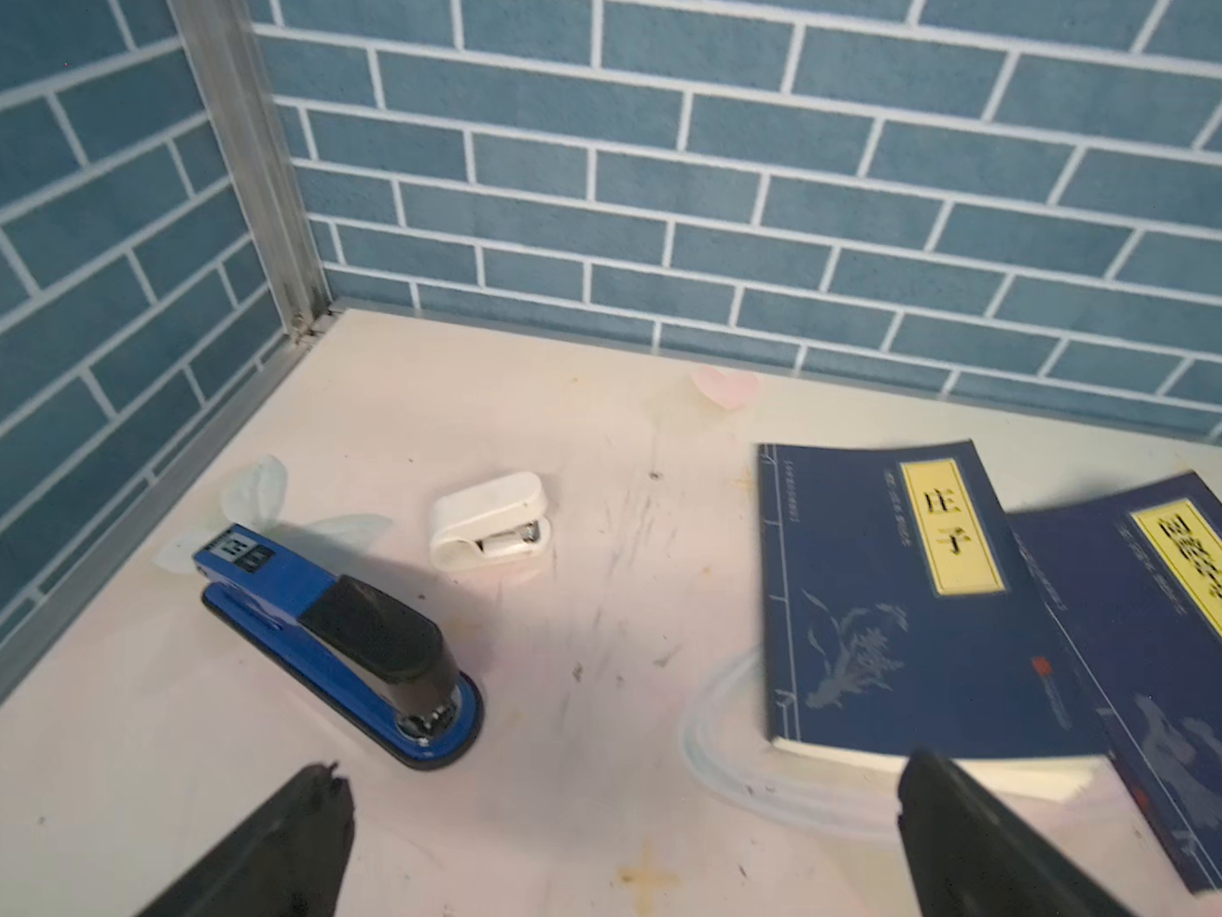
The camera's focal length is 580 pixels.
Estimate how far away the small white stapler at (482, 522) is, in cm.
29.2
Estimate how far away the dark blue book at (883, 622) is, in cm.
26.6
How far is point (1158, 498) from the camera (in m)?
0.34
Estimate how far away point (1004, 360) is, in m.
0.46
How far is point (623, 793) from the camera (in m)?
0.25
